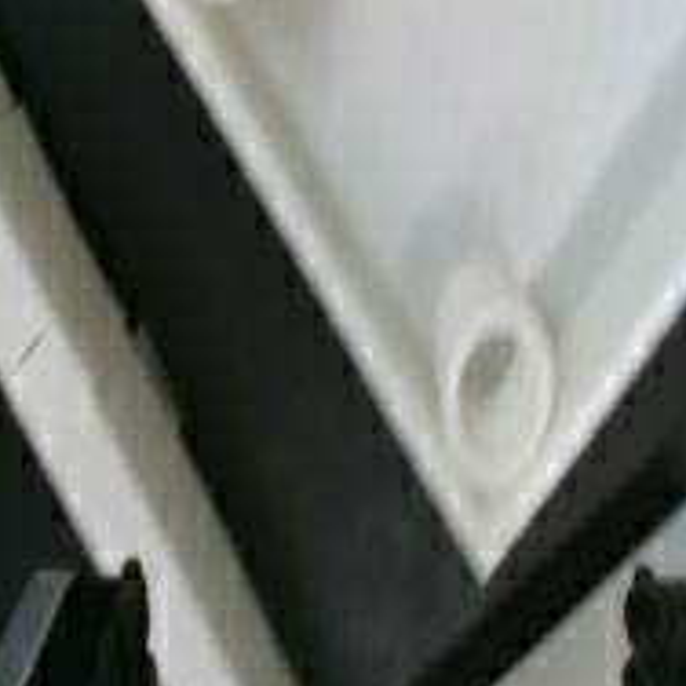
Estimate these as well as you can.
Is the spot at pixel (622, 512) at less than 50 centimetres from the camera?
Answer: Yes.
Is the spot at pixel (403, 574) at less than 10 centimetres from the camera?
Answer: No.
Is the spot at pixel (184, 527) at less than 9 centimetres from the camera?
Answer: No.
